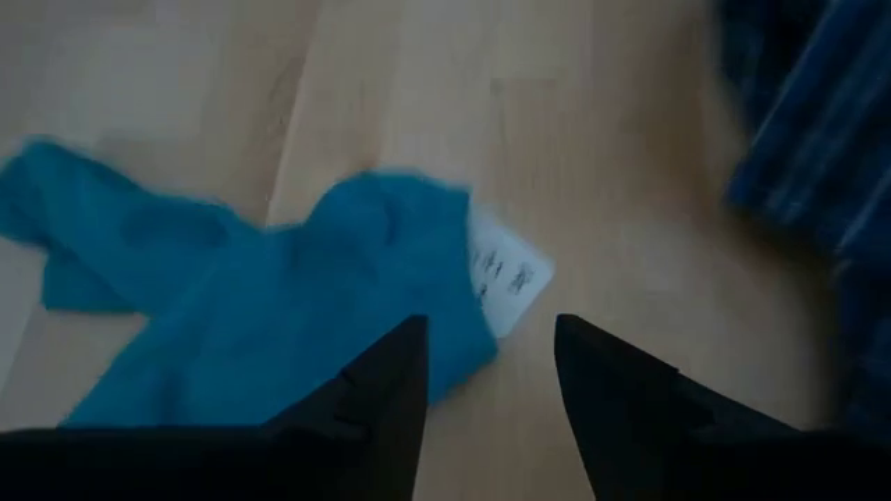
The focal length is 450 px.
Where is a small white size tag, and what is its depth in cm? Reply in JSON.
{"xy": [511, 270], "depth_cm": 17.9}
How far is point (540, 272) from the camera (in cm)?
17.8
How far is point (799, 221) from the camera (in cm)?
14.6
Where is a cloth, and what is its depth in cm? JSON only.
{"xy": [270, 301], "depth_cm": 15.3}
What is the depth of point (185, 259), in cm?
15.8
